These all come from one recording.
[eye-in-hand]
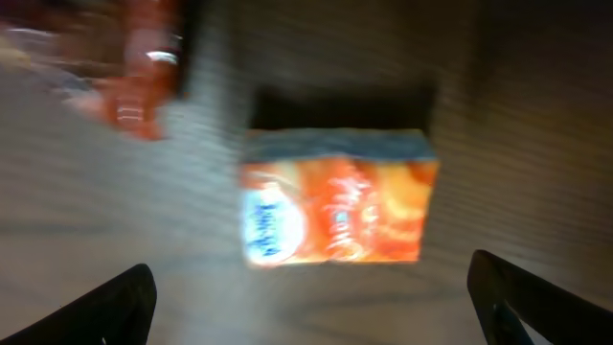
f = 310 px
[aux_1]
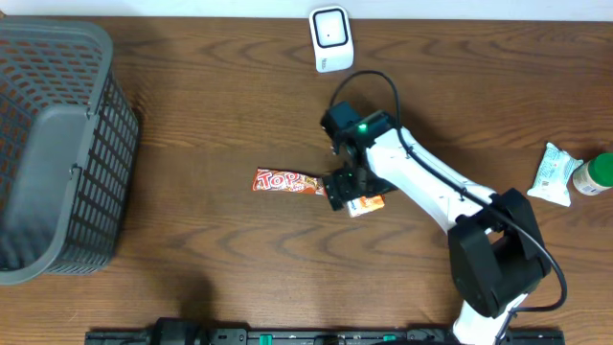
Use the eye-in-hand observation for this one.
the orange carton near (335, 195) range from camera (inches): 4.2
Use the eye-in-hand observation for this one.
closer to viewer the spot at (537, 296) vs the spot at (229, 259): spot at (537, 296)
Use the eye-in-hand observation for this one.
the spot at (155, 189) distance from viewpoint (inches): 5.6
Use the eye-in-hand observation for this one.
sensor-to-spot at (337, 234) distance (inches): 4.4
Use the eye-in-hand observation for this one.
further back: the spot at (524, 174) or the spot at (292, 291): spot at (292, 291)
